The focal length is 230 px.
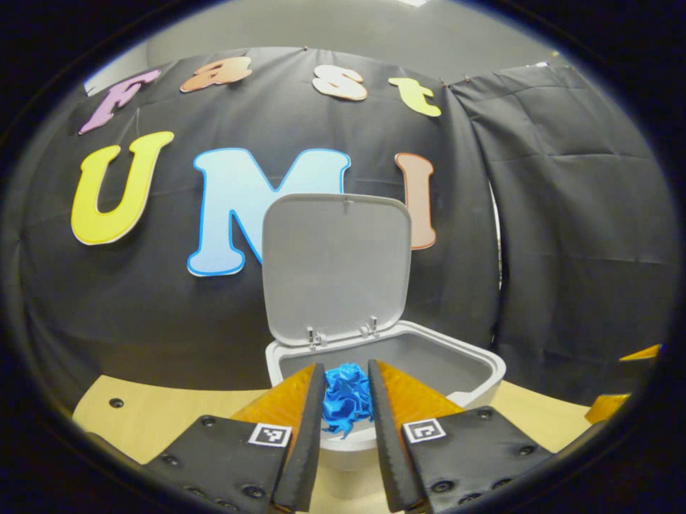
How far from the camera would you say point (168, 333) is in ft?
1.392

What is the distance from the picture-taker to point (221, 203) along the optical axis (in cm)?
46.2

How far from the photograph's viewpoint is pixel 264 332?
0.508 meters

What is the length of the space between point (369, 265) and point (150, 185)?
1.895 ft

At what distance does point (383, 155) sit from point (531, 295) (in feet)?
2.494

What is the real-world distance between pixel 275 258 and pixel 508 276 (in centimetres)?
85.1

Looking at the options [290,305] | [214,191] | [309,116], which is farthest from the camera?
[309,116]

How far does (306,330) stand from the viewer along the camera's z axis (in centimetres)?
29.4

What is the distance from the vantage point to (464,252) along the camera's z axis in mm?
755

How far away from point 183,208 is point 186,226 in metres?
0.054

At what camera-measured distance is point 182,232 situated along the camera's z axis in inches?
17.28

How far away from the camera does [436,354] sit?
263 millimetres

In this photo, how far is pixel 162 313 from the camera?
16.56 inches

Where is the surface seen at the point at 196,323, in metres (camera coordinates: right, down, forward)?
(-0.356, 0.181, 0.454)

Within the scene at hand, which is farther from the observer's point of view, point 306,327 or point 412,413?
point 306,327

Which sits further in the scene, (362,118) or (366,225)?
(362,118)

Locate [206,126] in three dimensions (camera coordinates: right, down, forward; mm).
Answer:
(-372, -413, 448)
